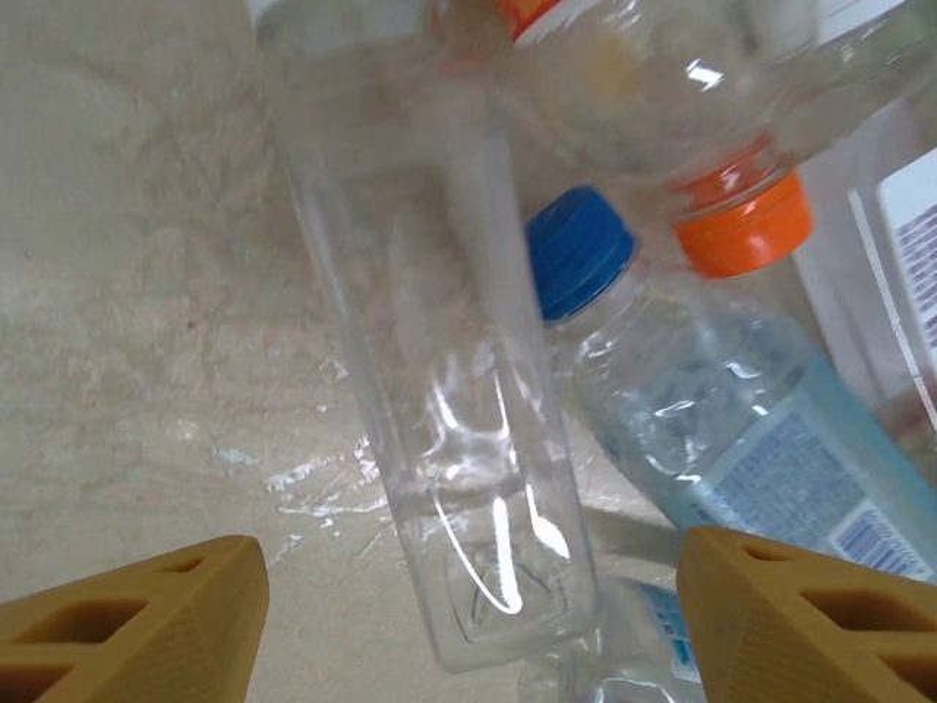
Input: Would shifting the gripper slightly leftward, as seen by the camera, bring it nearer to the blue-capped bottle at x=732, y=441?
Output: No
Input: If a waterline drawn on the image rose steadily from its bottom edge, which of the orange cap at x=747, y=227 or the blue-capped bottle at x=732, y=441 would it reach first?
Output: The blue-capped bottle
